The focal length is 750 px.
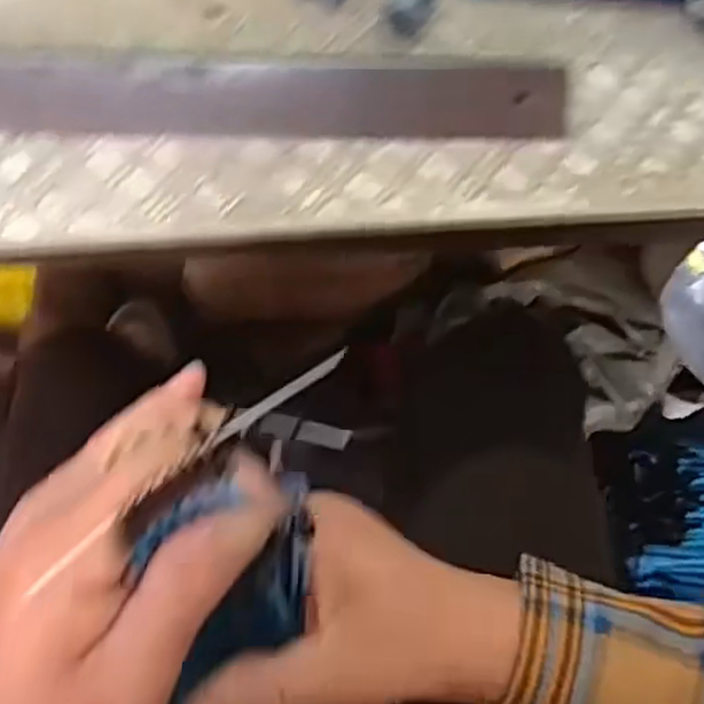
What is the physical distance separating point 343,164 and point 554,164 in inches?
4.08

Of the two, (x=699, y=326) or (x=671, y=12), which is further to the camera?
(x=699, y=326)

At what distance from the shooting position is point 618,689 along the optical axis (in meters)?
0.29

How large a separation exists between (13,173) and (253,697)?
25.0 cm

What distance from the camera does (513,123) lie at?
1.171 feet

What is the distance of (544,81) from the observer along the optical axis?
0.35 meters

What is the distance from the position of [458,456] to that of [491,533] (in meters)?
0.06

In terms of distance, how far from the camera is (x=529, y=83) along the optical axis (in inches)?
13.88

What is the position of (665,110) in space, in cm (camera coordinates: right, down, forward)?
(16.1, -12.4, 36.9)

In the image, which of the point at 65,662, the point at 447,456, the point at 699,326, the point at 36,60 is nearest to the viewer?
the point at 65,662

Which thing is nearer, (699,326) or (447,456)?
(447,456)

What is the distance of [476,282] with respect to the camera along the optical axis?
0.99 meters

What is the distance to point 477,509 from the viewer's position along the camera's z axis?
1.784ft

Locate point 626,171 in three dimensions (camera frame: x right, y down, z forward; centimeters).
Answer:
(13.6, -9.0, 36.0)

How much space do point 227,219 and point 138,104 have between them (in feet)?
0.24

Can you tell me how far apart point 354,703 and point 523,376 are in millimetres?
307

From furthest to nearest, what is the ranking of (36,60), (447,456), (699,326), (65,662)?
(699,326), (447,456), (36,60), (65,662)

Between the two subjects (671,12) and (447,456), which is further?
(447,456)

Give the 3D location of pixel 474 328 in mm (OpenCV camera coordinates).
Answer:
(88, -19, 540)

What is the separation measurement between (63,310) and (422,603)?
0.77m

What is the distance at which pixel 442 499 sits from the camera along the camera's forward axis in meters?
0.55

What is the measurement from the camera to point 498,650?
0.938 ft

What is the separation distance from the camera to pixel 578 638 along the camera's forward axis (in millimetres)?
289
